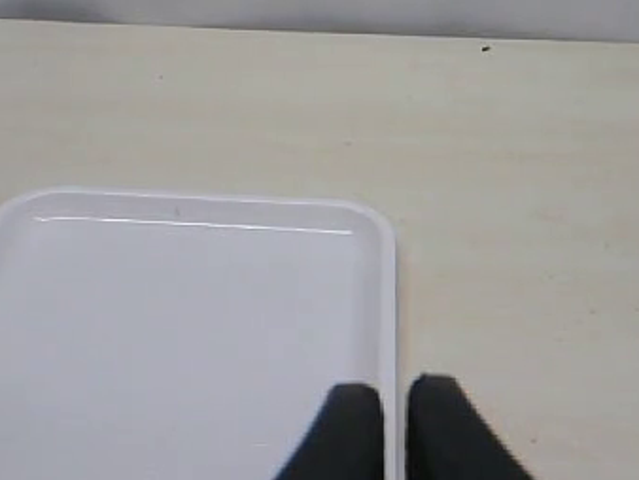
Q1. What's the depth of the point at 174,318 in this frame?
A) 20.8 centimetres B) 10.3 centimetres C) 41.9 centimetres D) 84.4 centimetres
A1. C

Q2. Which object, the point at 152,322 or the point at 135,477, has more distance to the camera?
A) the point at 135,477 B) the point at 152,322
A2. B

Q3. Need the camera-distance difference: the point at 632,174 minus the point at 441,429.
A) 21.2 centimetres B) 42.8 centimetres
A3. B

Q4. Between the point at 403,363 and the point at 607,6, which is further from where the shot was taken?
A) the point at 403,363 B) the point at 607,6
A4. B

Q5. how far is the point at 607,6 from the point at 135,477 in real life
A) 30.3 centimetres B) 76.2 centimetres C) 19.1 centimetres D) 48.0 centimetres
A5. D

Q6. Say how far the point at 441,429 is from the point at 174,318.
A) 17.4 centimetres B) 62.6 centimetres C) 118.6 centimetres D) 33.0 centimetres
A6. D

